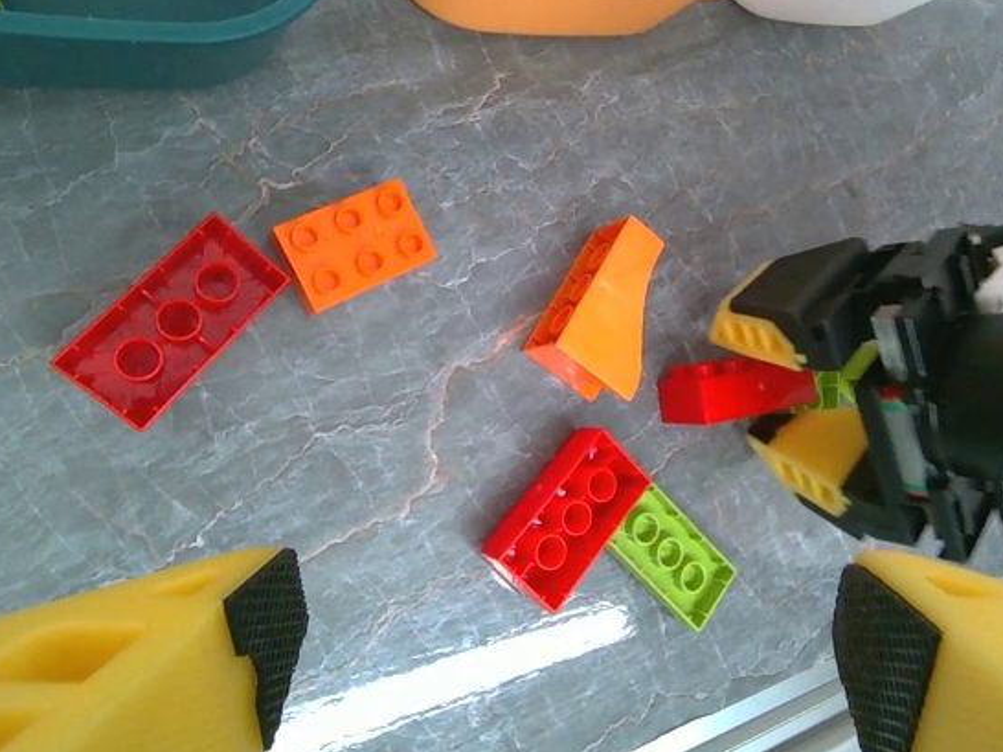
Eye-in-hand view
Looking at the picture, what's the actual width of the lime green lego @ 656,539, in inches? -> 1.3 inches
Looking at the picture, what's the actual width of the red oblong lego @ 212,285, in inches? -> 1.2 inches
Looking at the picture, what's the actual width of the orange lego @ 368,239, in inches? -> 1.2 inches
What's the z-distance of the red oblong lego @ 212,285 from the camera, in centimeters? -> 22.7 centimeters
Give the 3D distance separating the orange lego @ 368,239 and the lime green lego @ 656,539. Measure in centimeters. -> 16.9 centimeters
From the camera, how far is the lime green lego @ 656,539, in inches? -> 11.9 inches
